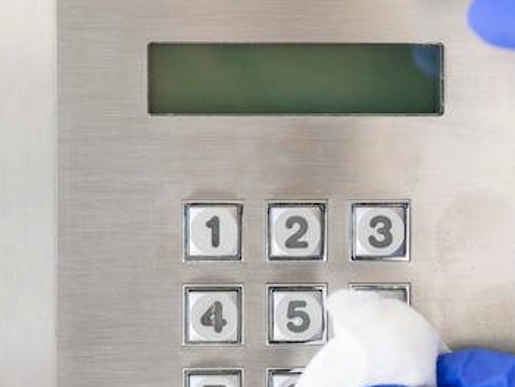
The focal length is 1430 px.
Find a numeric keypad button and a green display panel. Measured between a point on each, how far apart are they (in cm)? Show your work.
Numeric keypad button: at (212, 315), depth ≈ 31.9 cm
Green display panel: at (296, 77), depth ≈ 32.0 cm
Gap in the image plane ≈ 5.7 cm
Depth gap = 32.0 − 31.9 = 0.1 cm
Straight-line distance = √(gap in the image plane² + depth gap²) = √(5.7² + 0.1²) = 5.7 cm
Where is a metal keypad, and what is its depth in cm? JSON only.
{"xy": [281, 317], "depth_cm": 31.9}
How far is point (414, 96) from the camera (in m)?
0.32
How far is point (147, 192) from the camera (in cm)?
31.9
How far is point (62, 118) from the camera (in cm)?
31.9
